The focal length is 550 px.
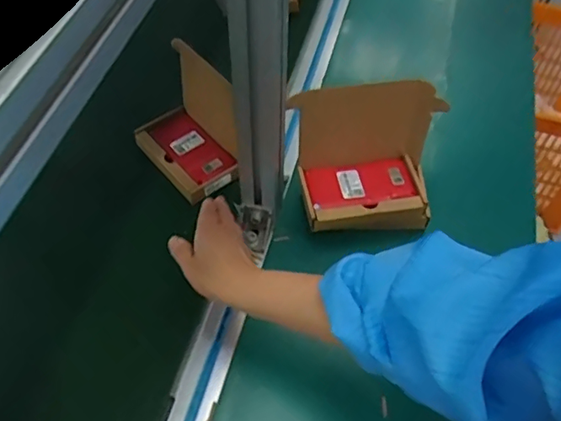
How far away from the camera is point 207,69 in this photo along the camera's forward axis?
2.116ft

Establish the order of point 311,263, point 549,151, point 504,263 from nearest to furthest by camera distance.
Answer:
point 504,263, point 311,263, point 549,151

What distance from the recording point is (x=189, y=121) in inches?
29.48

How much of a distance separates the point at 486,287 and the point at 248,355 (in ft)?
0.95

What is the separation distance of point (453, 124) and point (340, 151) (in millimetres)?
258

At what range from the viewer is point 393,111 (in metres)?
0.63

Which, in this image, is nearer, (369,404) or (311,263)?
(369,404)

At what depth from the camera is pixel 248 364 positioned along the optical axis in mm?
551

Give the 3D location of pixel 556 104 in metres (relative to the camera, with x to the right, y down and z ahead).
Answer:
(1.042, -0.399, 2.065)

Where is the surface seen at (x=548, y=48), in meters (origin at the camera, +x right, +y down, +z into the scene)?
(0.983, -0.594, 2.003)

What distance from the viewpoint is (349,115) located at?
2.195 feet

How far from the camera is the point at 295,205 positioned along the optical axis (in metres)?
0.67

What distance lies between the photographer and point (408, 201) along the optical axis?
0.61 m

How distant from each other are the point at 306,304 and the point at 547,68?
6.357 feet

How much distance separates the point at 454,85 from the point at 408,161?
27.0 cm

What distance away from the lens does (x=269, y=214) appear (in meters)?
0.63

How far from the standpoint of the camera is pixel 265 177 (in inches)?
23.10

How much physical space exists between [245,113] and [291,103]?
185 mm

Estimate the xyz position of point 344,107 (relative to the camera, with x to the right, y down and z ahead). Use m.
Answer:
(0.077, -0.125, 0.663)

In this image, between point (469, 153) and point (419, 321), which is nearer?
point (419, 321)

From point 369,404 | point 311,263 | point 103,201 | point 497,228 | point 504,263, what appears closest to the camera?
point 504,263

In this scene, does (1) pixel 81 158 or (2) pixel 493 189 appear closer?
(1) pixel 81 158
